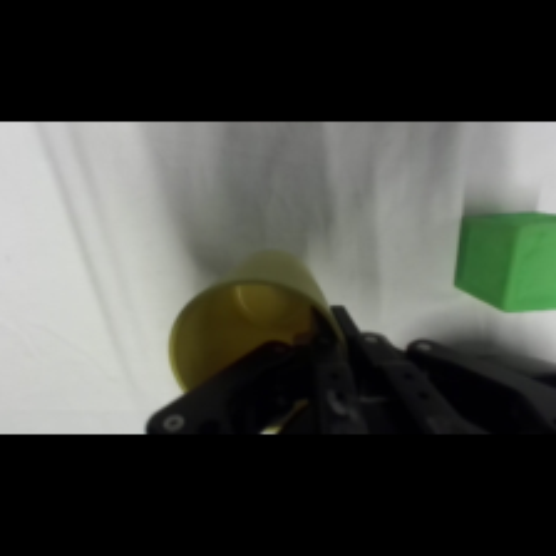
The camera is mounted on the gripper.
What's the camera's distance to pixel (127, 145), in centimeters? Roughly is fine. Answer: 20 cm
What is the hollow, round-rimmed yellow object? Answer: A yellow cup
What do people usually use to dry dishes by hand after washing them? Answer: A dish towel
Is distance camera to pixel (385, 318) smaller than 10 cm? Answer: nope
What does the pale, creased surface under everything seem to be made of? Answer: It looks like white fabric.
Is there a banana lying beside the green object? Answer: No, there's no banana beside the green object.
